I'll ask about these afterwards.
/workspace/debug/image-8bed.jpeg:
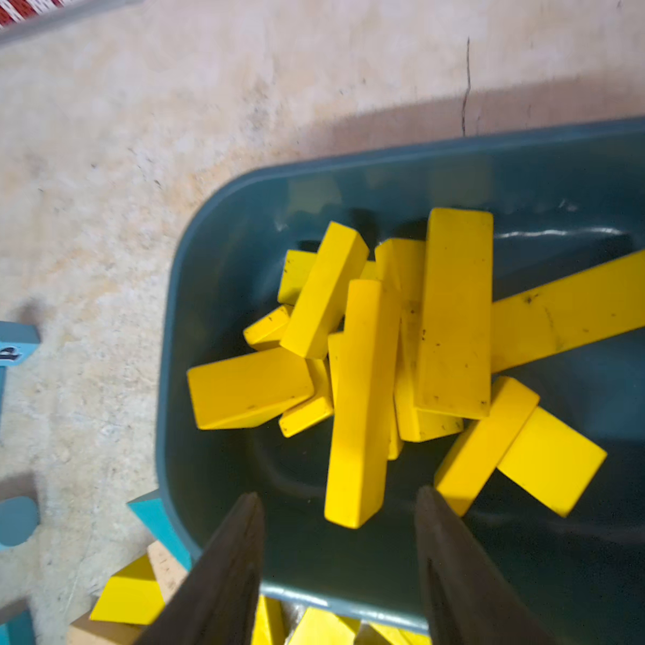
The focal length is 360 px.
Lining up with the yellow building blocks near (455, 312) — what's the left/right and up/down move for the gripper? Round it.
right 5 centimetres and up 2 centimetres

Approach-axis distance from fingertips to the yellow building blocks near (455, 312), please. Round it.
8 centimetres

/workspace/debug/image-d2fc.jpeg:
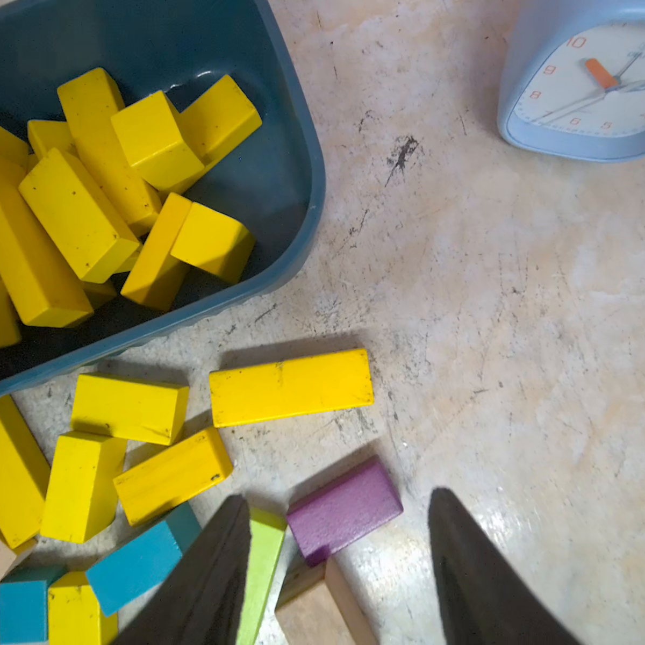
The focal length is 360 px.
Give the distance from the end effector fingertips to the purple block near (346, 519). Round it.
11 centimetres

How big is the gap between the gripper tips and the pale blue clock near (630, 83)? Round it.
22 centimetres

